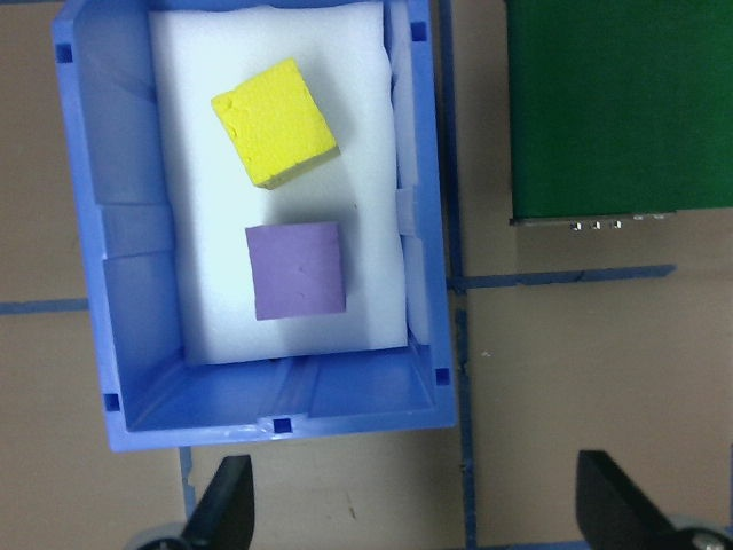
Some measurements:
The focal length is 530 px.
Is the bin at <126, 334> or the surface at <15, 131> the nearer one? Reply in plain English. The bin at <126, 334> is closest.
92 centimetres — is the surface at <21, 415> closer than that to the camera? Answer yes or no. Yes
Estimate how far the bin at <126, 334> lies from the surface at <21, 415> in the physical scene. (Unit: cm) Reply in plain English. Somewhere around 21.3 centimetres.
